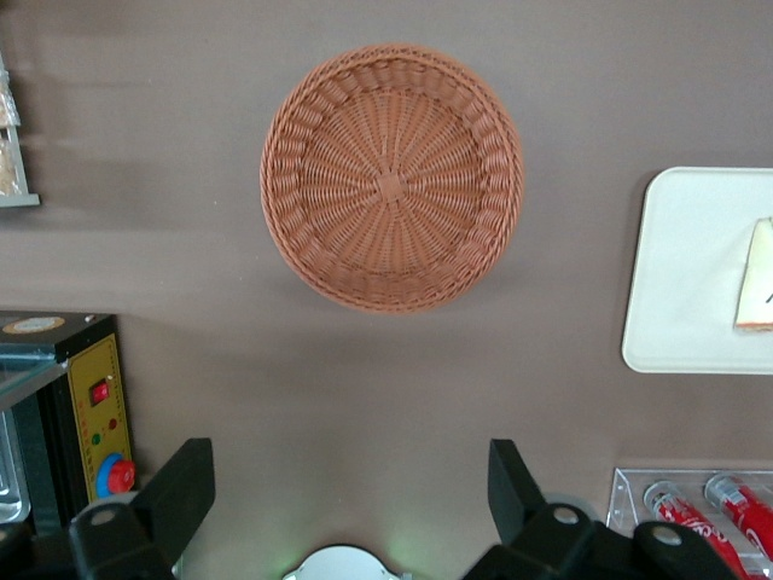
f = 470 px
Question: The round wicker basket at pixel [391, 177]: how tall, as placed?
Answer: I'd say 5.8 centimeters.

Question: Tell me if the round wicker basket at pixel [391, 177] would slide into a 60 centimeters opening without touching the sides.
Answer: yes

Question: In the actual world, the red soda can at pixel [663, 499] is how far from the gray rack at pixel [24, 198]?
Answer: Estimated: 91.9 centimeters.

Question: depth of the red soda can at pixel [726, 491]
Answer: It's about 64.4 centimeters away.

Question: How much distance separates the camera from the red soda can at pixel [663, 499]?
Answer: About 65.0 centimeters from the camera.

